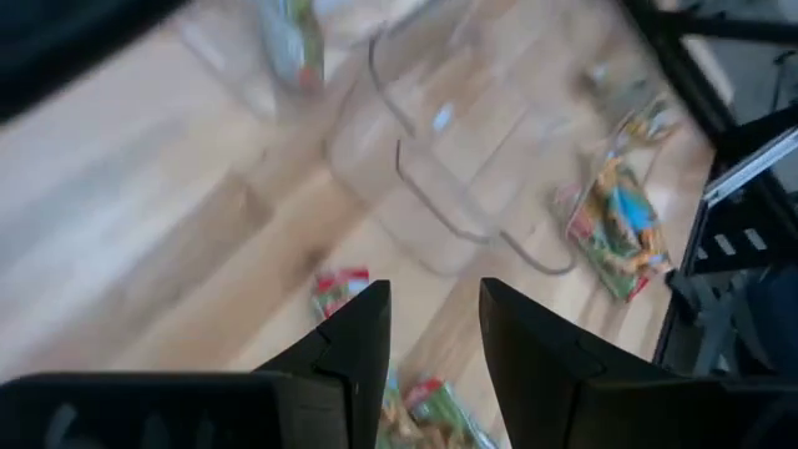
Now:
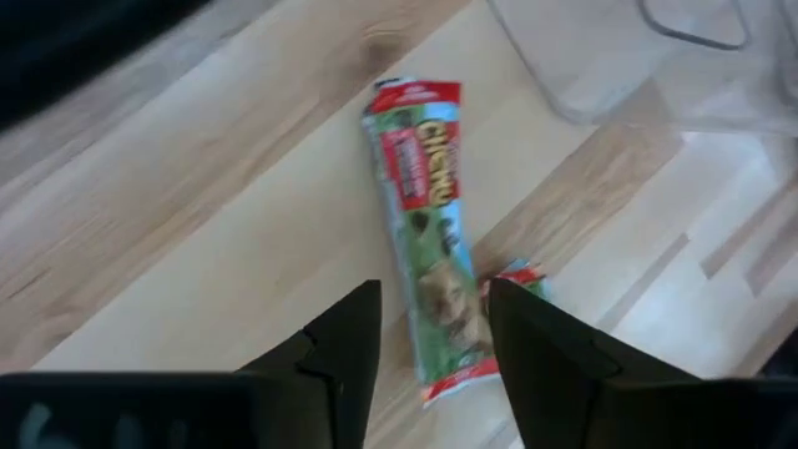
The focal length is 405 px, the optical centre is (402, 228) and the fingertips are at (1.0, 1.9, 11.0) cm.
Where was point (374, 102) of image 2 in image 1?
[317, 286]
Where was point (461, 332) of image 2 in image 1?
[398, 431]
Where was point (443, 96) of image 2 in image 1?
[357, 277]
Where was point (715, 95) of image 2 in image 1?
[529, 242]
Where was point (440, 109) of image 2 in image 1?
[357, 285]
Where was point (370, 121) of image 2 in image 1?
[315, 298]
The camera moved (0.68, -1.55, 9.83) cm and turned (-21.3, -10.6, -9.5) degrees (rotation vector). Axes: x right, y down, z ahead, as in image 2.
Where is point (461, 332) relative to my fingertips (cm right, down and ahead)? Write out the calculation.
Match in image 1: (398, 431)
Lens distortion: small
Corrected for the turn = (398, 431) rotated by (21.3, 10.6, 9.5) degrees = (452, 270)
Parallax in y = 270 - 332 = -62 px
Pixels from centre = 270 - 228 = 42 px
Depth = (focal length * move down - pixels from centre * move ahead) / parallax = (405 * (-1.55) - 42 * 9.83) / (-62) = (-627.75 - 412.86) / (-62) = -1040.61 / (-62) = 16.8 cm
Right of the camera = (x - centre x) * depth / focal length = (461 - 402) * 16.8 / 405 = 2.4 cm
Down from the camera = (y - centre y) * depth / focal length = (332 - 228) * 16.8 / 405 = 4.3 cm
Offset = (right, down, depth) - fingertips = (2.4, 4.3, 16.8) - (1.0, 1.9, 11.0) = (1.4, 2.4, 5.8) cm
Between the fingers? no
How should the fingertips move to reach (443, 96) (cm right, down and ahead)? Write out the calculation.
Match in image 1: (357, 277)
Lens distortion: small
Corrected for the turn = (357, 277) rotated by (21.3, 10.6, 9.5) degrees = (438, 122)
Parallax in y = 122 - 96 = 26 px
Pixels from centre = 122 - 228 = -106 px
Depth = (focal length * move down - pixels from centre * move ahead) / parallax = (405 * (-1.55) - (-106) * 9.83) / 26 = (-627.75 - (-1041.98)) / 26 = 414.23 / 26 = 15.9 cm
Right of the camera = (x - centre x) * depth / focal length = (443 - 402) * 15.9 / 405 = 1.6 cm
Down from the camera = (y - centre y) * depth / focal length = (96 - 228) * 15.9 / 405 = -5.2 cm
Offset = (right, down, depth) - fingertips = (1.6, -5.2, 15.9) - (1.0, 1.9, 11.0) = (0.6, -7.1, 4.9) cm
Between the fingers? no
